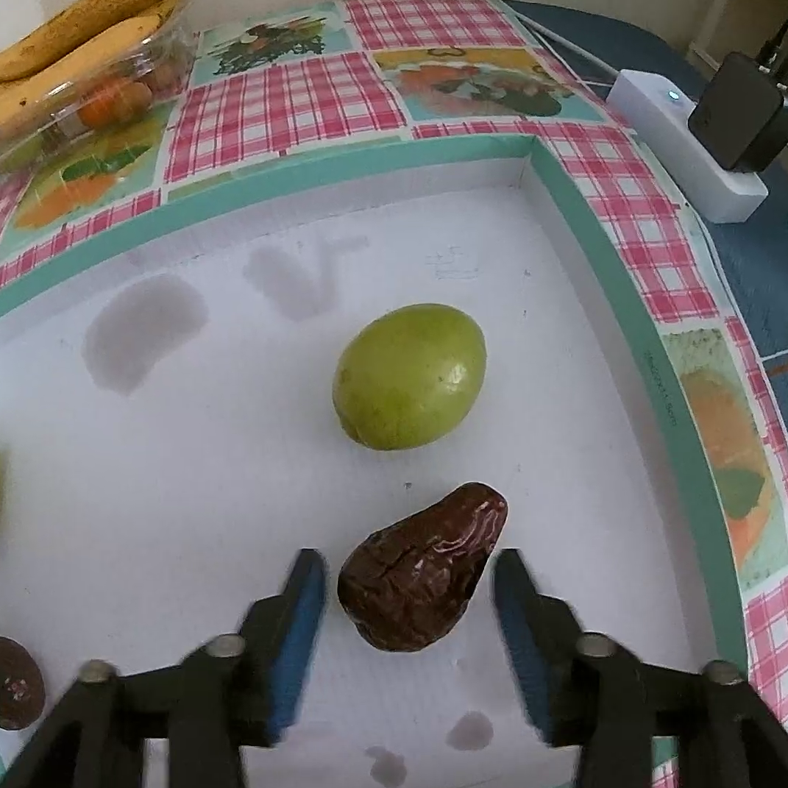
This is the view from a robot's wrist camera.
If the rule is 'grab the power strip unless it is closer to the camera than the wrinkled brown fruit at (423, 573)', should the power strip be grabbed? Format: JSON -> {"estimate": "yes"}
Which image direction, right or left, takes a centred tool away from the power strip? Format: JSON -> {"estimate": "left"}
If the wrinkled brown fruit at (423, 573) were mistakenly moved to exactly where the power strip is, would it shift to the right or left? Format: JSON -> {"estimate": "right"}
